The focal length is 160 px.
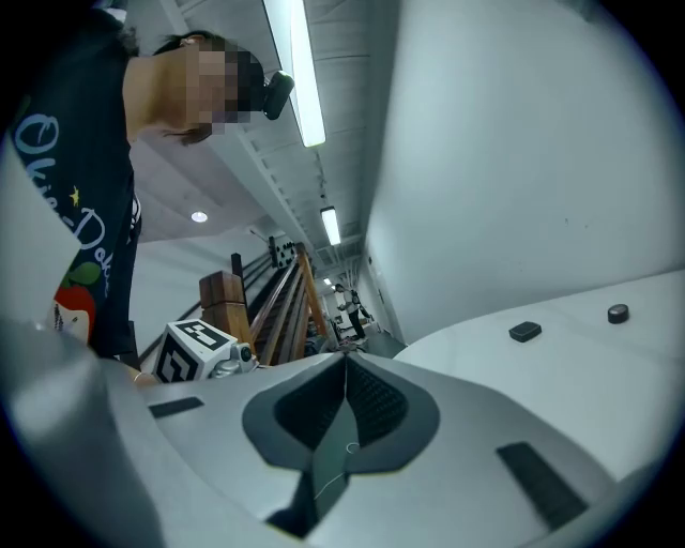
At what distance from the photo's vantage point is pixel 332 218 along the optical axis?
2.33 m

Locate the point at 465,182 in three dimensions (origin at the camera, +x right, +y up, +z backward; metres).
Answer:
(0.560, 0.432, -0.601)

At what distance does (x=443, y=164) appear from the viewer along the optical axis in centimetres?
68.1

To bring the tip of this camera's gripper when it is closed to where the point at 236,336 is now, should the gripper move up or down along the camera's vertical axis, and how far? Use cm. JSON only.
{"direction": "down", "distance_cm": 22.8}

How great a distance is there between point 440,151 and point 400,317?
2.30 metres

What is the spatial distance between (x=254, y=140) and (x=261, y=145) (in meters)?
0.09

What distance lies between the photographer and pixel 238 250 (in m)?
3.37

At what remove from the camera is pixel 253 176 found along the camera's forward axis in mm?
1287

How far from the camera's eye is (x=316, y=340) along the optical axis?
2006mm

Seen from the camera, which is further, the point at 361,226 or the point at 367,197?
the point at 361,226

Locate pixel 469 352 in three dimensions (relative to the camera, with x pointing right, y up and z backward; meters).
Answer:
(0.337, -0.219, -0.353)

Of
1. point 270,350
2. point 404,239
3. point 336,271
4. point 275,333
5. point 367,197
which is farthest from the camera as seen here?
point 336,271

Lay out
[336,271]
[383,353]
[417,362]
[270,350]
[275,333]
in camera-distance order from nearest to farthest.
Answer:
1. [417,362]
2. [270,350]
3. [275,333]
4. [383,353]
5. [336,271]

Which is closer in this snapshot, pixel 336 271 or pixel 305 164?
pixel 305 164

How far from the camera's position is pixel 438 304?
48.38 inches

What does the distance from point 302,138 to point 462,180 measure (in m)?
1.16

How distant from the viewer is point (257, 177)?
132.4 centimetres

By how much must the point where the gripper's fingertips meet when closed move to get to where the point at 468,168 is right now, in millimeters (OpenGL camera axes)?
(557, 529, -441)

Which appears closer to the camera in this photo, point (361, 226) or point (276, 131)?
point (276, 131)

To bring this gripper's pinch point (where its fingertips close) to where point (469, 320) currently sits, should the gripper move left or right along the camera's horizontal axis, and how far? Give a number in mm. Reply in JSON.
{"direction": "right", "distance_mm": 534}

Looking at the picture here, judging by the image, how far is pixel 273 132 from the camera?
1125 mm

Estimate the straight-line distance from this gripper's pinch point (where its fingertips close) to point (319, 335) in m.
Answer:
2.41

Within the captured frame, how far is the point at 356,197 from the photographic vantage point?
2.54 m

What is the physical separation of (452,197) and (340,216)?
2433 mm

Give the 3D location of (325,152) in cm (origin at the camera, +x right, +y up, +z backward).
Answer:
(-23.7, 135.8, -154.7)

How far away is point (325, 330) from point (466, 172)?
2.65 metres

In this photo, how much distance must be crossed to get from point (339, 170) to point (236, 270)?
273.2 cm
